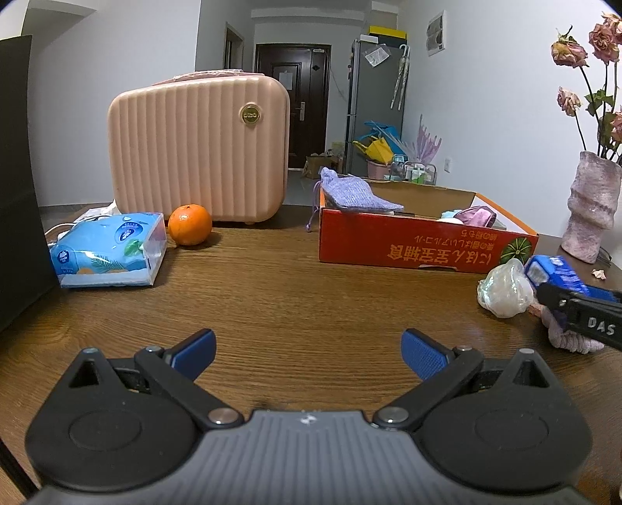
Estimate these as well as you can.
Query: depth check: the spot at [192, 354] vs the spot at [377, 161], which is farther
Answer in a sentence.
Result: The spot at [377, 161] lies farther out.
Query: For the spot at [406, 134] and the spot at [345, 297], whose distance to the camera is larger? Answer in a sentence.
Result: It's the spot at [406, 134].
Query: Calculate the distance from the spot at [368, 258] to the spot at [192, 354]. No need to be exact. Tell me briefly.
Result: About 28 centimeters.
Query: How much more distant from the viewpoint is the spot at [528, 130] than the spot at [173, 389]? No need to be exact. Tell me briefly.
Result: Close to 78 centimeters.
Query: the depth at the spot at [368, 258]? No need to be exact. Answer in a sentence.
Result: It's 36 centimeters away.
